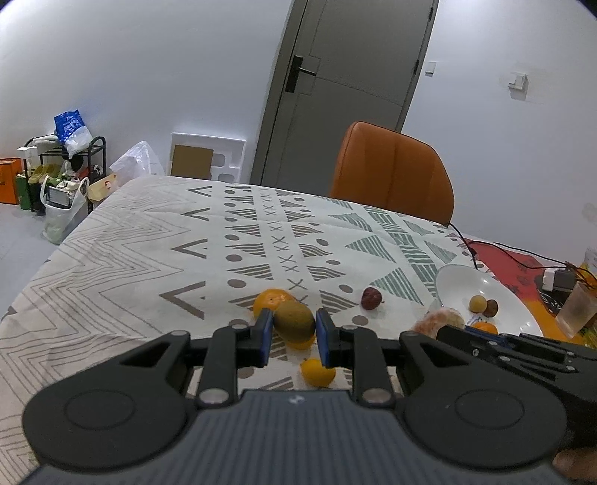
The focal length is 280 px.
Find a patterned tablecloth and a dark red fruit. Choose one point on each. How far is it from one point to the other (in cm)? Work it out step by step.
Patterned tablecloth: pixel (149, 239), depth ~ 30.8 cm
Dark red fruit: pixel (371, 297), depth ~ 29.7 cm
Gap in the image plane ~ 27.2 cm
Depth gap = 30.8 - 29.7 = 1.1 cm
Straight-line distance = sqrt(gap in the image plane**2 + depth gap**2) = sqrt(27.2**2 + 1.1**2) = 27.2 cm
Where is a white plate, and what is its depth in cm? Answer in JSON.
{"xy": [515, 317], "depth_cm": 31.9}
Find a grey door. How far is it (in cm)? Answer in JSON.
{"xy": [336, 82], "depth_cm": 145.8}
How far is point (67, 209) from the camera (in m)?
1.13
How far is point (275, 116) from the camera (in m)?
1.53
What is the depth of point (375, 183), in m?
0.81
